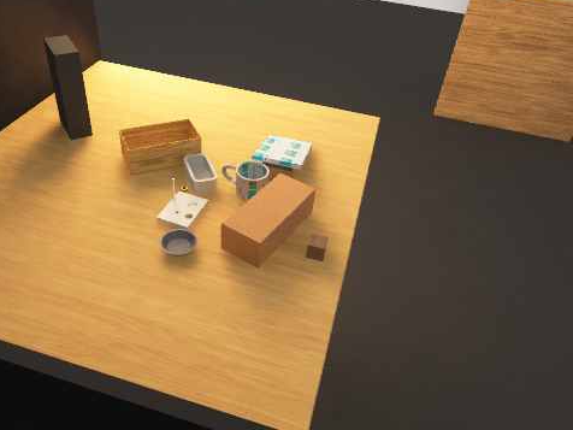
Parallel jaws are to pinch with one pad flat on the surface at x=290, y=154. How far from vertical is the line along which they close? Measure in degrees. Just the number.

15

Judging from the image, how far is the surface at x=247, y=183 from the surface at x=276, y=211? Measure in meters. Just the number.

0.12

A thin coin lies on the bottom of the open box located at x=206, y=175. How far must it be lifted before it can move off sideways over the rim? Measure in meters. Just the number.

0.03

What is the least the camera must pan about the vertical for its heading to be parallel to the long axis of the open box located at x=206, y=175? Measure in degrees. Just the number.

28

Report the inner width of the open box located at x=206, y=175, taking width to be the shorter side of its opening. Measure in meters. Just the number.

0.04

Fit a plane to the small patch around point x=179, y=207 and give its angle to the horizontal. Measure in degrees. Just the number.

1

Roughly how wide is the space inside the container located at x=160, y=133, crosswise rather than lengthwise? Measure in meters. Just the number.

0.09

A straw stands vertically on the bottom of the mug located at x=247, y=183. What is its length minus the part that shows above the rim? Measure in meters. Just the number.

0.06

